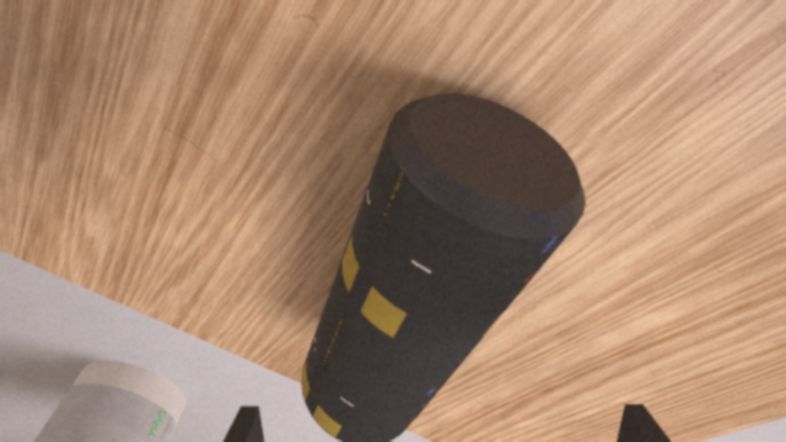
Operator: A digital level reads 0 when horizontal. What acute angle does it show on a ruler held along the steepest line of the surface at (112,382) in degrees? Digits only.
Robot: 89
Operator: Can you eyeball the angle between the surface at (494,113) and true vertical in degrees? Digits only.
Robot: 0
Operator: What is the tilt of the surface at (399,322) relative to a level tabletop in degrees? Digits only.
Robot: 17
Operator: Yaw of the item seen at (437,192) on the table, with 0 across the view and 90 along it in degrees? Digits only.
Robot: 73
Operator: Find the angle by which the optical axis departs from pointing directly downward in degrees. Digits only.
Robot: 43
